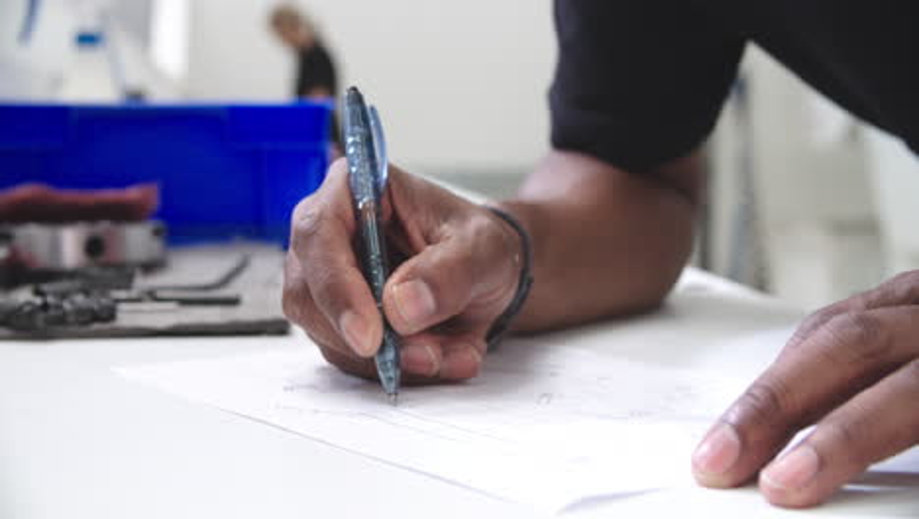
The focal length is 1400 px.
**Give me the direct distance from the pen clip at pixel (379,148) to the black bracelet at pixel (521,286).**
12.2 cm.

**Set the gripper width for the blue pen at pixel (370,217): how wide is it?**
1.1 cm.

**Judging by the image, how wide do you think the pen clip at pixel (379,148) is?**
0.5 cm.

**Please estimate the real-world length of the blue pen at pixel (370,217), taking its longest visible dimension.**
14.1 cm.

